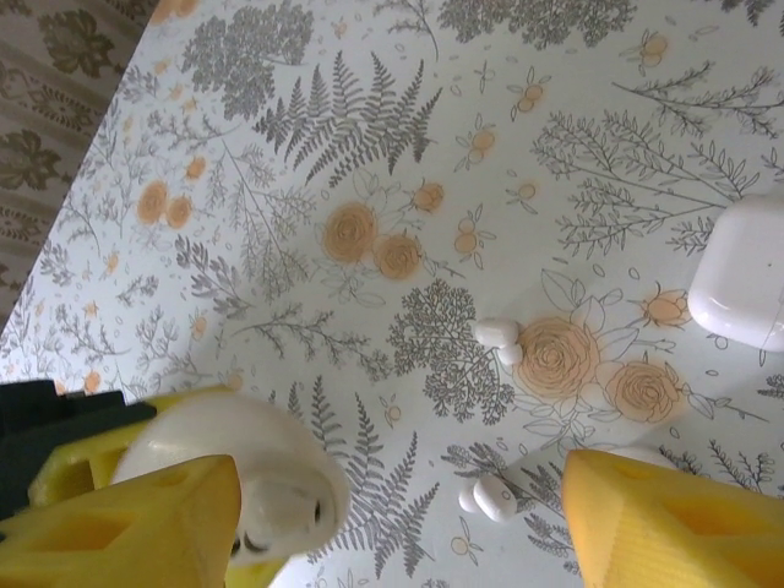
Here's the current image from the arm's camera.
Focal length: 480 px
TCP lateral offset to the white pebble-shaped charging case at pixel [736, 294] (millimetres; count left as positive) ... -133
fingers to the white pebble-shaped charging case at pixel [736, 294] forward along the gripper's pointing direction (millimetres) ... 97
